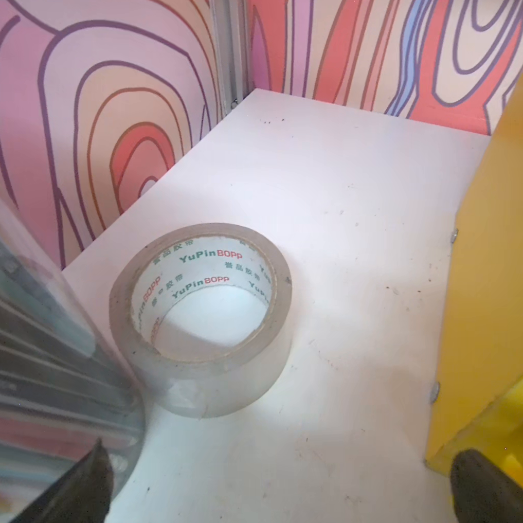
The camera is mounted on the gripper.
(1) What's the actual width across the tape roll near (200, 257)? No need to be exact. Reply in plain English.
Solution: Somewhere near 88 mm.
